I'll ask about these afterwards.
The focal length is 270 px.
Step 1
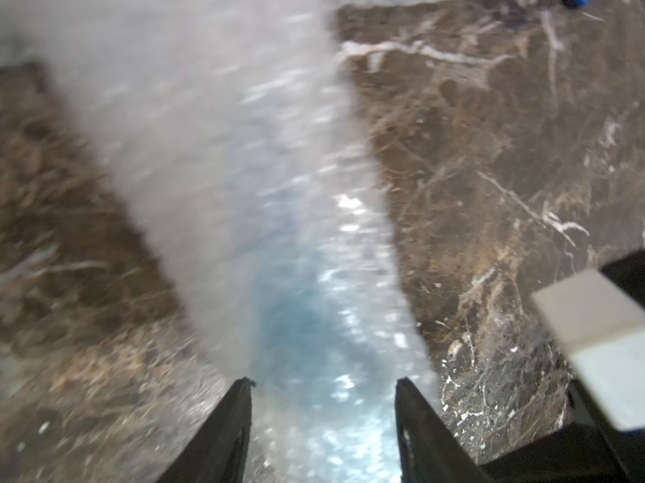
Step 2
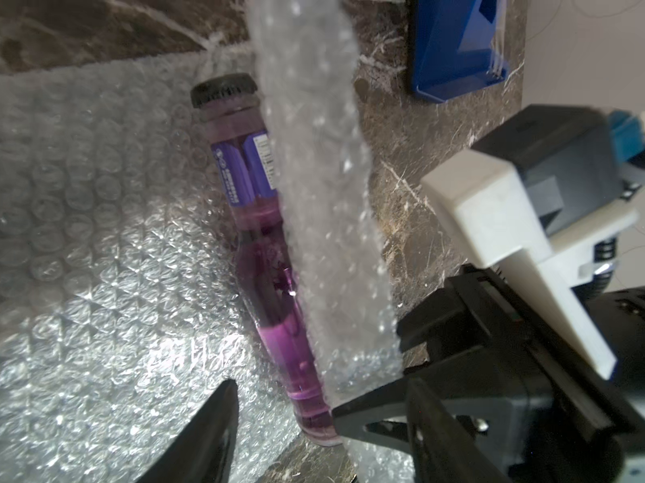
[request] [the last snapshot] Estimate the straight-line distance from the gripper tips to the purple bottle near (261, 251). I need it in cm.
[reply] 6.5
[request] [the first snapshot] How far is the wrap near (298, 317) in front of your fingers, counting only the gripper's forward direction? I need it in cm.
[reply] 5.5
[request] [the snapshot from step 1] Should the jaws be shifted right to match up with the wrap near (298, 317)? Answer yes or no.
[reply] No
